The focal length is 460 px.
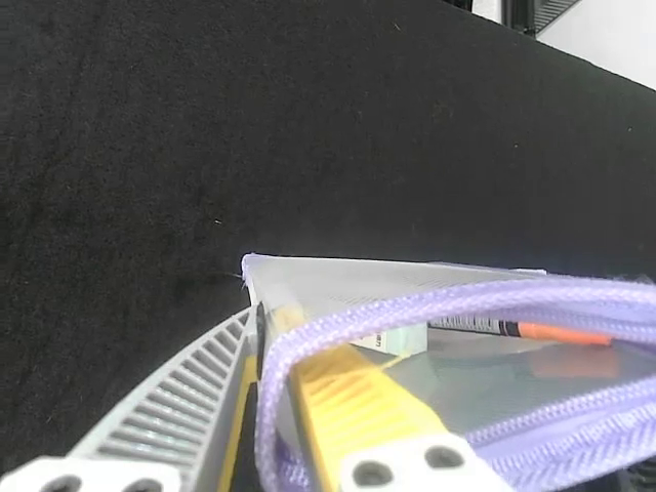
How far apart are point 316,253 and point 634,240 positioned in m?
0.26

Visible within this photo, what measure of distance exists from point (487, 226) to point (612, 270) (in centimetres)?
10.3

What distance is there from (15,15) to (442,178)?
324 millimetres

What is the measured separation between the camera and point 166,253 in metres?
0.29

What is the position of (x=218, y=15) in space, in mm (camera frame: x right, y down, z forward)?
(-83, -175, 351)

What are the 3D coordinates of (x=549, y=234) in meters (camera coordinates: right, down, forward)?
(0.168, -0.011, 0.352)

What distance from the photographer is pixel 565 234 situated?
1.163ft

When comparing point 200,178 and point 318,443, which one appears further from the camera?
point 200,178

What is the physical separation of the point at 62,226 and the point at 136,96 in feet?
0.34

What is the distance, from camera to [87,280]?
11.06 inches

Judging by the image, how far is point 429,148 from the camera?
1.169ft

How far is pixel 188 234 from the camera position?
30.1 centimetres

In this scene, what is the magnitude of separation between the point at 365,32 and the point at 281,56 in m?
0.07

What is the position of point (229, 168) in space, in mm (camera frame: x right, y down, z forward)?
(-69, -55, 320)

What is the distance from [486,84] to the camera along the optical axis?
1.261ft

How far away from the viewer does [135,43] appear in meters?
0.33

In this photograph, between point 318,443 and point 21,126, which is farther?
point 21,126

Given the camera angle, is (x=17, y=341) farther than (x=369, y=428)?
Yes

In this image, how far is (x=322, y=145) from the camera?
340mm

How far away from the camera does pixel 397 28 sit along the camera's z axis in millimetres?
378

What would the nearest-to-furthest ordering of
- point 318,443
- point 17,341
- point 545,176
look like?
point 318,443 < point 17,341 < point 545,176

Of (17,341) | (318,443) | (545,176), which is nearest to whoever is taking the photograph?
(318,443)

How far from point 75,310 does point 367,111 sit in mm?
243
